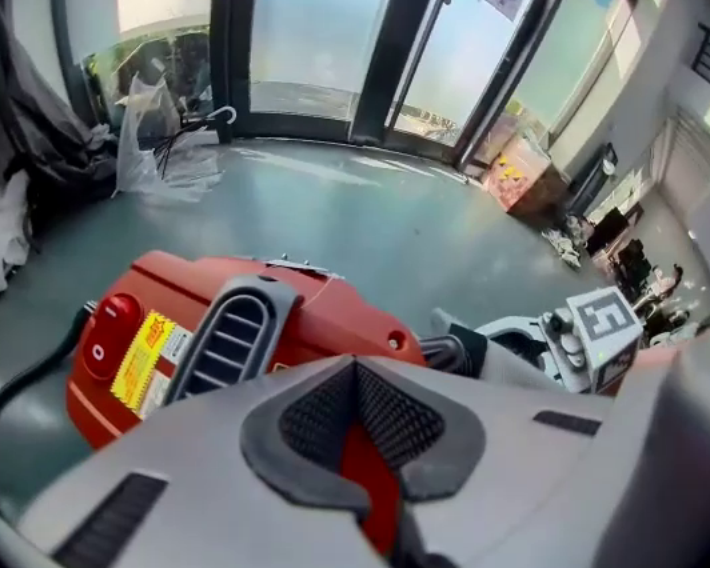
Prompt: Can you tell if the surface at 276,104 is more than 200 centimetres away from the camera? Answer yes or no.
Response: no

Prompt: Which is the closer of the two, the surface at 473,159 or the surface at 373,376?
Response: surface at 373,376

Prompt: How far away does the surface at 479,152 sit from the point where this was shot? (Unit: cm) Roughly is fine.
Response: 111

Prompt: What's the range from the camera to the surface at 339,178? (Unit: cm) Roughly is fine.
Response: 80

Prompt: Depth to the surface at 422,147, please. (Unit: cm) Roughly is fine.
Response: 109

